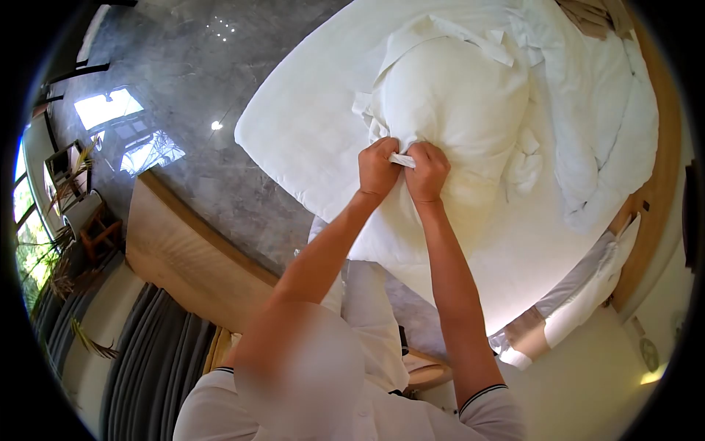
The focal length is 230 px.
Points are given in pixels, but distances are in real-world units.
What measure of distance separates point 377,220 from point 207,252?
1262 mm

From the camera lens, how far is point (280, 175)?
1.881ft

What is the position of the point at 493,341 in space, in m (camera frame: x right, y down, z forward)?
(1.328, 1.220, 1.656)

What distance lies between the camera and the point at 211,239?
4.109 feet

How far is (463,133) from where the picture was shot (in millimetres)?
383

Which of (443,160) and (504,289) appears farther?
(504,289)

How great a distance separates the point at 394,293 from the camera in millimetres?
1776

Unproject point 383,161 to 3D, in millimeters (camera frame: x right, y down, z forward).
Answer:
(45, -99, 391)

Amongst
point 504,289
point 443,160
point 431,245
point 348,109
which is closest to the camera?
point 443,160

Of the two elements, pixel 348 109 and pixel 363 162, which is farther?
pixel 348 109

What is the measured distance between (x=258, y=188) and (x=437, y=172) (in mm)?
1077

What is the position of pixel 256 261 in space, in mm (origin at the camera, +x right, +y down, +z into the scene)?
(-753, 327, 1520)

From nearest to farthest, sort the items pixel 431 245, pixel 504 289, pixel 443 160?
pixel 443 160, pixel 431 245, pixel 504 289

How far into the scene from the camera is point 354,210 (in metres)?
0.403

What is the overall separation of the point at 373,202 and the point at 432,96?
234 millimetres

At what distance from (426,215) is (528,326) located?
82.55 inches

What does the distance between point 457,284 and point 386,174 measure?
0.239 meters

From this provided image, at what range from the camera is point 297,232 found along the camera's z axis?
129.4 cm

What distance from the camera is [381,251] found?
0.571 metres

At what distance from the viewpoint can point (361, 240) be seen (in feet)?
1.843

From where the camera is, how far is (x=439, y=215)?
1.345 feet

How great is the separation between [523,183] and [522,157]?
0.265 feet

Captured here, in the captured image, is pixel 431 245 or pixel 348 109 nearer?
pixel 431 245
